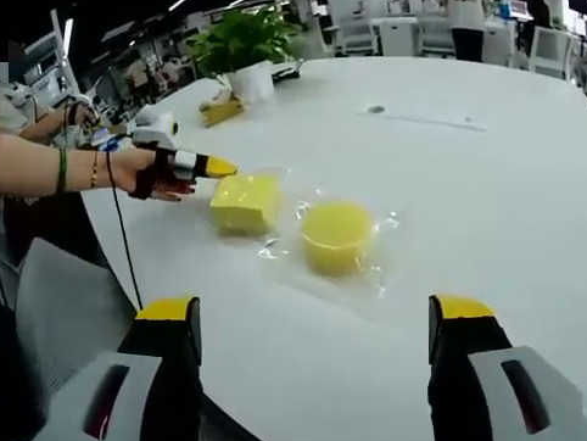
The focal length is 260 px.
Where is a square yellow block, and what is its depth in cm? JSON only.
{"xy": [246, 201], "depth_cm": 33.3}
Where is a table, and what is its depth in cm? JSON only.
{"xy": [507, 191], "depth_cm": 29.0}
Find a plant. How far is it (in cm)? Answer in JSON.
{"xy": [241, 35], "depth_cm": 66.0}
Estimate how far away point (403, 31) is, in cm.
253.2
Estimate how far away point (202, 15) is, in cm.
453.0
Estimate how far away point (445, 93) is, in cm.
58.2
